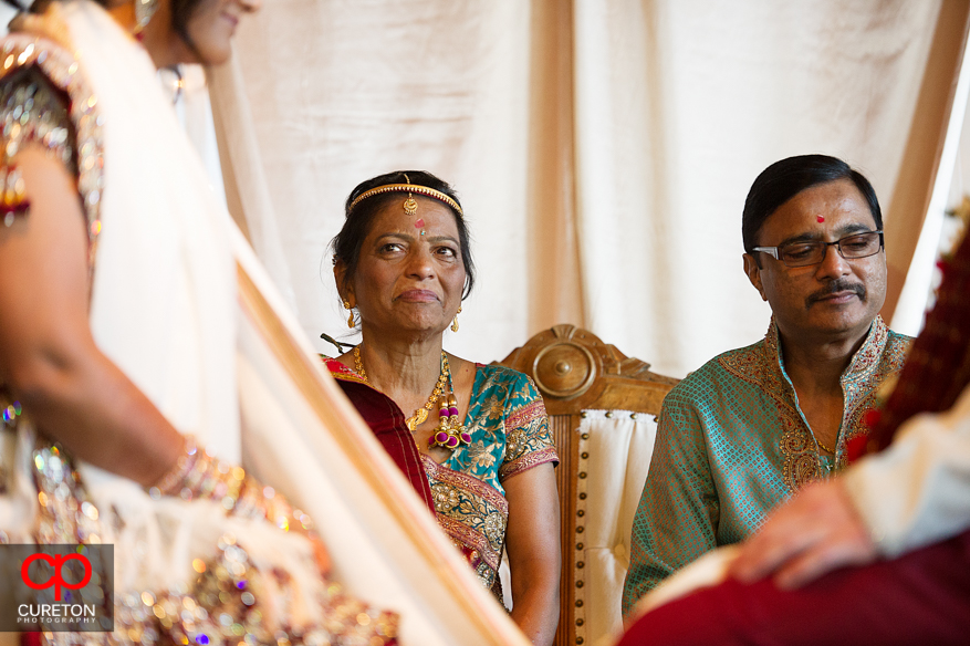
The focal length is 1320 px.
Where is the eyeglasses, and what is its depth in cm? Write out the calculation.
Pixel: (822, 248)
Edge pixels: (754, 250), (882, 242)
Span in the image = √((882 - 754)² + (250 - 242)²) = 128 px
Physical span ≈ 15.8 cm
Distance from the camera = focal length · physical span / span in the image = 1320 · 15.8 / 128 = 162.9 cm
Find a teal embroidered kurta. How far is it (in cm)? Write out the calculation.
Pixel: (740, 451)
Edge pixels: (623, 595), (882, 321)
Span in the image = √((882 - 623)² + (595 - 321)²) = 377 px
Physical span ≈ 46.6 cm
Distance from the camera = focal length · physical span / span in the image = 1320 · 46.6 / 377 = 163.2 cm
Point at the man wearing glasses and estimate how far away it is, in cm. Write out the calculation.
Pixel: (779, 374)
Edge pixels: (626, 613), (865, 178)
Span in the image = √((865 - 626)² + (613 - 178)²) = 496 px
Physical span ≈ 61.5 cm
Distance from the camera = focal length · physical span / span in the image = 1320 · 61.5 / 496 = 163.7 cm
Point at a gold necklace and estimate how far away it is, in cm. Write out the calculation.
Pixel: (430, 400)
Edge pixels: (354, 364), (437, 398)
Span in the image = √((437 - 354)² + (398 - 364)²) = 90 px
Physical span ≈ 12.0 cm
Distance from the camera = focal length · physical span / span in the image = 1320 · 12.0 / 90 = 176.0 cm
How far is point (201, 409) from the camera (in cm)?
110.7
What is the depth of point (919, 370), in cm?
100.0
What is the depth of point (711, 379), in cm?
170.3
